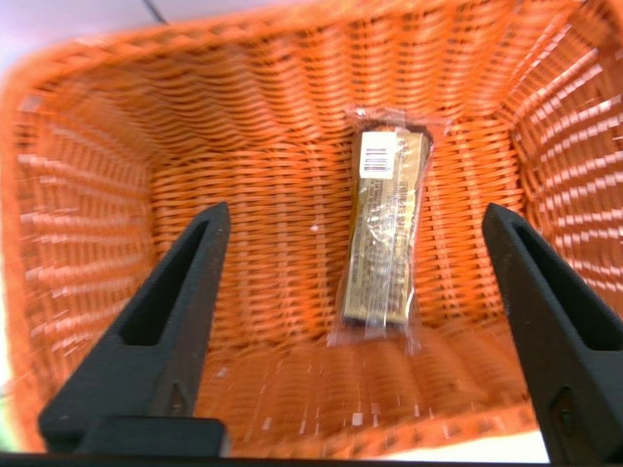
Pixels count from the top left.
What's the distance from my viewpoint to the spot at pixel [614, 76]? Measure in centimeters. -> 18.7 centimeters
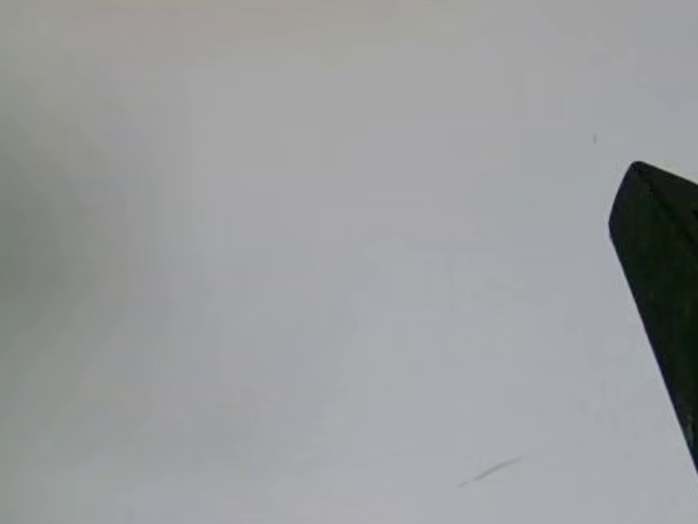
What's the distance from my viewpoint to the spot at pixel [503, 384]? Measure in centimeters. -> 40.2 centimeters
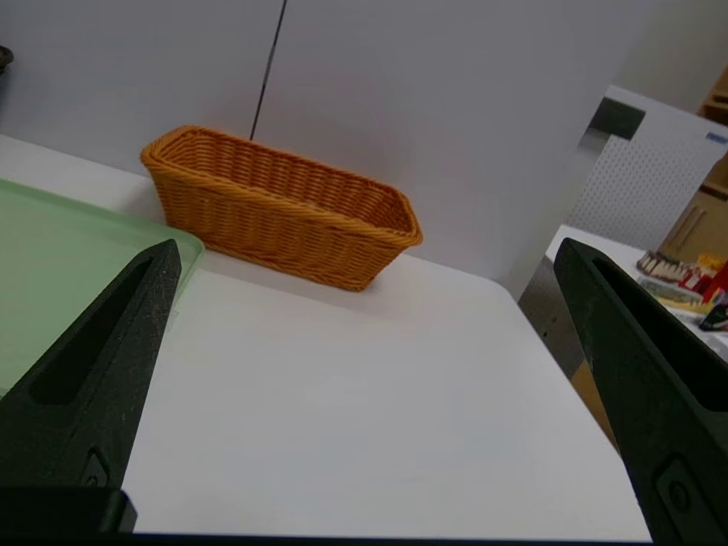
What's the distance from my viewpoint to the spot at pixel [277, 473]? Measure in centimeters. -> 29.1 centimeters
